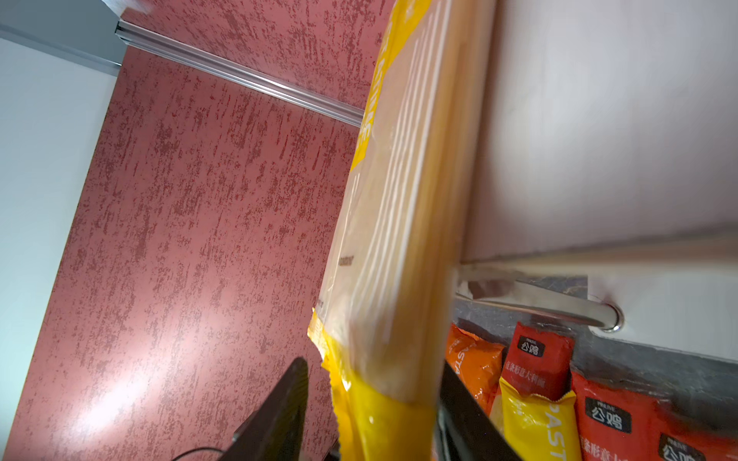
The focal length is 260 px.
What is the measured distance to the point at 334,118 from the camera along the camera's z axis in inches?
27.69

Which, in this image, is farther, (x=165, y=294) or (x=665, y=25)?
(x=165, y=294)

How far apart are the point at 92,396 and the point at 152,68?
737 millimetres

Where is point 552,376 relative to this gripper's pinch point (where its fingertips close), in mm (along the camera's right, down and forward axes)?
(262, 148, 266)

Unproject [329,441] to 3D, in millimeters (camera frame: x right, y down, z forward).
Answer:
(-93, 547, 697)

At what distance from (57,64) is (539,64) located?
38.73 inches

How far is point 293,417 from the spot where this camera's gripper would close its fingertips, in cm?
2.6

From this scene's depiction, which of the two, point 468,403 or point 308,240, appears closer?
point 468,403

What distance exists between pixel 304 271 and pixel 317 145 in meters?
0.317

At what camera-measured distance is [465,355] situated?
50.8 cm

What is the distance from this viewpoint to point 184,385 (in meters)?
0.636

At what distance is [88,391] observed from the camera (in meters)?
0.600

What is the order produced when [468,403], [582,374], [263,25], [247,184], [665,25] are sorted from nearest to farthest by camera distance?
[665,25] → [468,403] → [582,374] → [263,25] → [247,184]

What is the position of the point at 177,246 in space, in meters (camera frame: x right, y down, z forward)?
(-0.460, 0.053, 0.636)

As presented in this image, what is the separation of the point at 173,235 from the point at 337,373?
707 mm

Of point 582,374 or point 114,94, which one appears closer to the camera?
point 582,374

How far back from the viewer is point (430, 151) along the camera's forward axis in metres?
0.074

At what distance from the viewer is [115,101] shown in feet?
2.017

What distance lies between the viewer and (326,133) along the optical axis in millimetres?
704

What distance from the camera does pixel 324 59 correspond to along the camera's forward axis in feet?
1.704

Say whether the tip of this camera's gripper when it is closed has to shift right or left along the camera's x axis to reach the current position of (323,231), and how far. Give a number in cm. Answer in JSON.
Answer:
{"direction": "left", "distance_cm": 10.9}

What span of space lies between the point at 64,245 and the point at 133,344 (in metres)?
0.266

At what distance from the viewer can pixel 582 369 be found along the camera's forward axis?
35.3 centimetres

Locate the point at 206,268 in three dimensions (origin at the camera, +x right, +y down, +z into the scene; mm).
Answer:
(-393, 105, 647)

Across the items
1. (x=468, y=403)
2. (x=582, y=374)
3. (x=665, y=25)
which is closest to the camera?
(x=665, y=25)

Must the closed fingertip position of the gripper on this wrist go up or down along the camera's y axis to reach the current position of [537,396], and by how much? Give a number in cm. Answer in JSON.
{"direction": "down", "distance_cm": 15.9}

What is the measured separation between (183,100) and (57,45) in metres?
0.289
